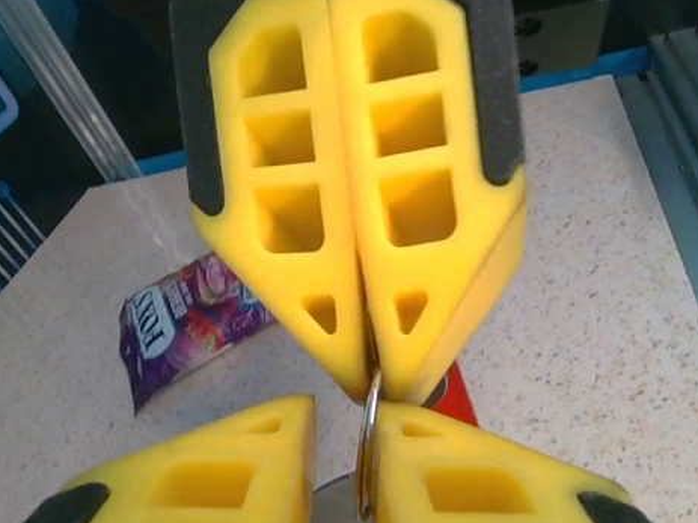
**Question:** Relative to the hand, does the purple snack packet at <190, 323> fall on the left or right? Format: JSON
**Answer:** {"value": "left"}

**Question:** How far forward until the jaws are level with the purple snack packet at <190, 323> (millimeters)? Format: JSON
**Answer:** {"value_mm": 310}

